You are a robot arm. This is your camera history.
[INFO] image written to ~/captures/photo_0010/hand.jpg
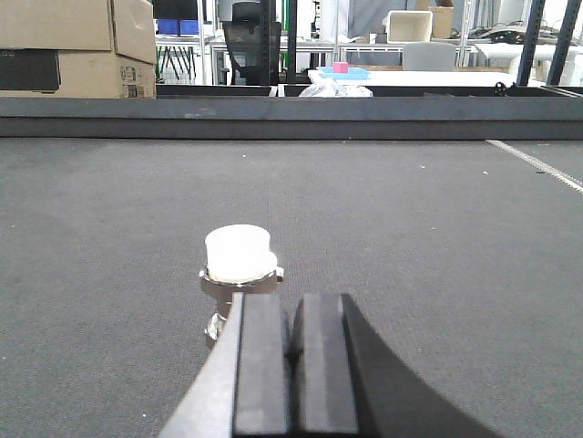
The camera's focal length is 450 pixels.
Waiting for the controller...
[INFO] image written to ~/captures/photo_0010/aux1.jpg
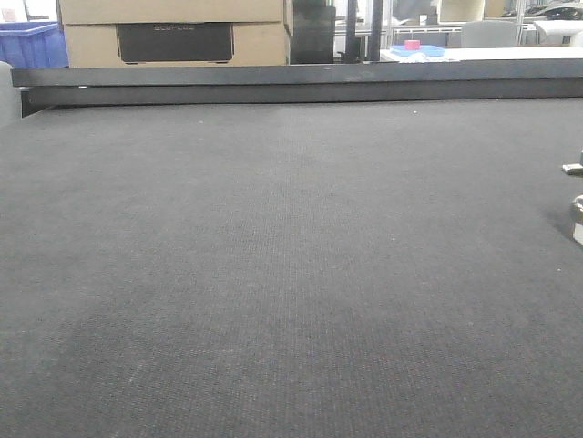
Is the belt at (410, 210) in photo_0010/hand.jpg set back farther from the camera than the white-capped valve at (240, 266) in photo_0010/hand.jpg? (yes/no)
Yes.
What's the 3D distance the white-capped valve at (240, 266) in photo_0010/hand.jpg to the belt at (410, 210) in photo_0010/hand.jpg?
35.9 centimetres or so.
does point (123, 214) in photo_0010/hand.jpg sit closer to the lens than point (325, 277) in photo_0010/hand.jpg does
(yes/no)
No.
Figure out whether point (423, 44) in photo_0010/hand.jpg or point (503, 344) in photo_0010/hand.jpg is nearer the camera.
Point (503, 344) in photo_0010/hand.jpg is closest.
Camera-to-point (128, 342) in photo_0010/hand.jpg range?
34.2 centimetres from the camera.
